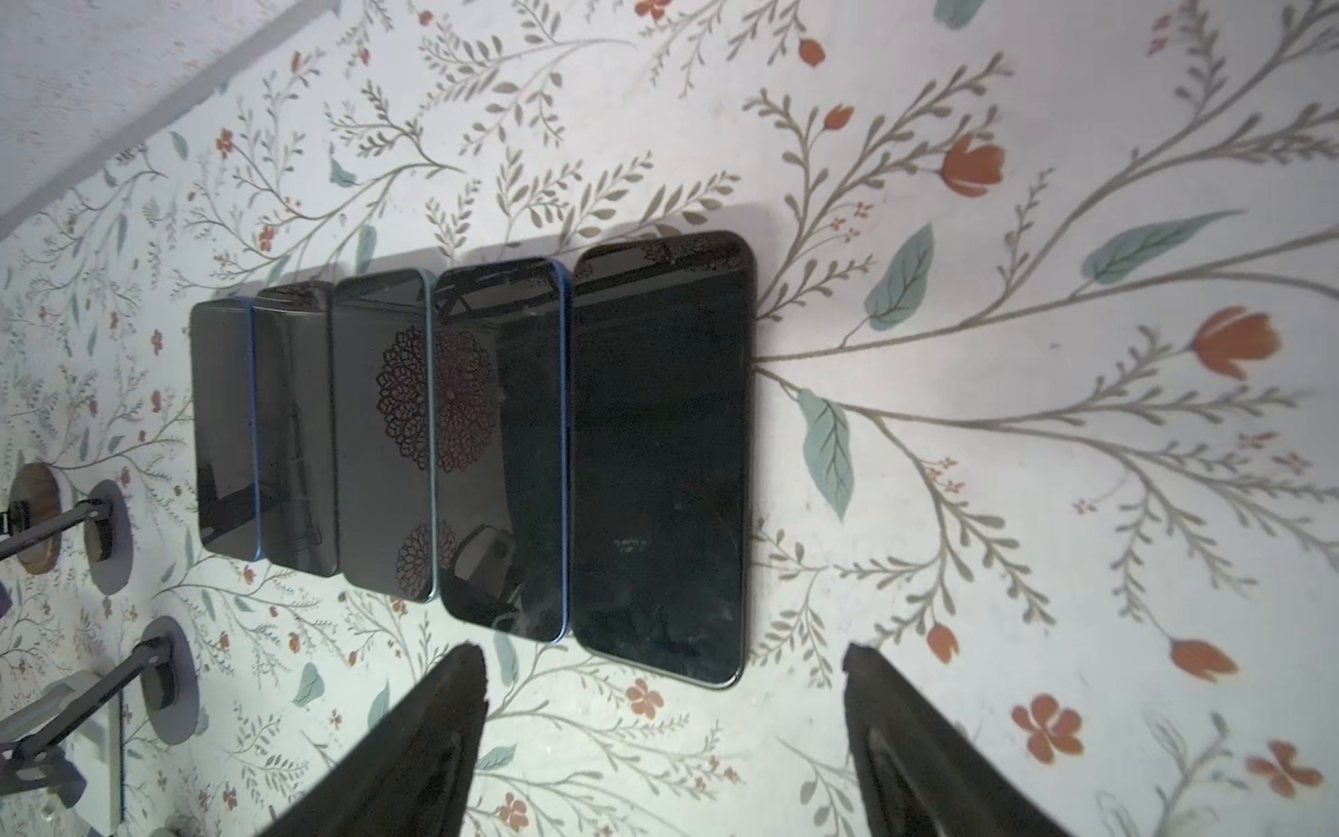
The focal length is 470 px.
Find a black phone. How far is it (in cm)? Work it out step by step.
Position in the image: (662, 300)
Edge pixels: (654, 668), (666, 238)
Apparent size = sqrt((666 - 654)**2 + (668 - 238)**2) = 430 px
Real size ~ 14.7 cm
Depth = focal length * real size / apparent size = 470 * 14.7 / 430 = 16.1 cm
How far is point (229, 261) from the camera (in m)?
0.29
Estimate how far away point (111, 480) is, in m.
0.37
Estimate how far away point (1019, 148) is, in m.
0.13
